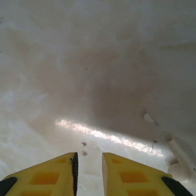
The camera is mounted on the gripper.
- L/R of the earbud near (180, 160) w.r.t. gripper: Right
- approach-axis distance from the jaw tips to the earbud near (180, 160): 0.3in
